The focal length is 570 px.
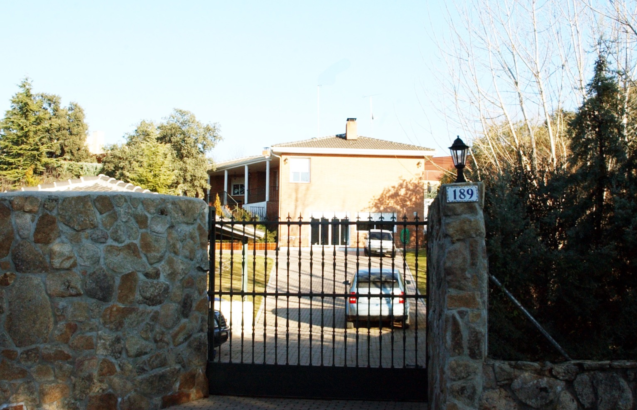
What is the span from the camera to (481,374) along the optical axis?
491 cm

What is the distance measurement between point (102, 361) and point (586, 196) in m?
5.49

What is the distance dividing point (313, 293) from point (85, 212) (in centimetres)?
263

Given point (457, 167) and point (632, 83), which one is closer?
point (457, 167)

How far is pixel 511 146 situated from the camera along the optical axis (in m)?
13.9

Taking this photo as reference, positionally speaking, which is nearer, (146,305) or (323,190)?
(146,305)

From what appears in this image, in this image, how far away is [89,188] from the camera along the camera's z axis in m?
11.8

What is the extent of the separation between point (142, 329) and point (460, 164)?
155 inches

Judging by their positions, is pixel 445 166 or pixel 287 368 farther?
pixel 445 166

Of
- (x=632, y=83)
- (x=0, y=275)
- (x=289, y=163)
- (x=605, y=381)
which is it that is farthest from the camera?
(x=289, y=163)

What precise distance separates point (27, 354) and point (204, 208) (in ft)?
8.03

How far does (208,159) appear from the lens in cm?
3307

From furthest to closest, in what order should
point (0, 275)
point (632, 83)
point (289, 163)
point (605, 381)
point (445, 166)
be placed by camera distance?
point (445, 166), point (289, 163), point (632, 83), point (0, 275), point (605, 381)

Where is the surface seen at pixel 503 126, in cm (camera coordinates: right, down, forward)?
(474, -200, 1457)

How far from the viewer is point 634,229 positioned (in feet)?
18.2

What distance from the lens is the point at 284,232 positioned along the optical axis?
78.2ft

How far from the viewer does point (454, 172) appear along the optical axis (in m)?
16.7

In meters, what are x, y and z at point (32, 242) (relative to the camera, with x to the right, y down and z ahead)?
(-3.00, 0.39, 5.95)

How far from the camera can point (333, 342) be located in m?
6.68

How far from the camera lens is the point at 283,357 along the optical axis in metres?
10.6

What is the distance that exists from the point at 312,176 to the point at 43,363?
24.2 meters

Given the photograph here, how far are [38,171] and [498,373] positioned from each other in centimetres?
3314

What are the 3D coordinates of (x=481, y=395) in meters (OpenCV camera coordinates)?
(1.40, 1.64, 4.89)
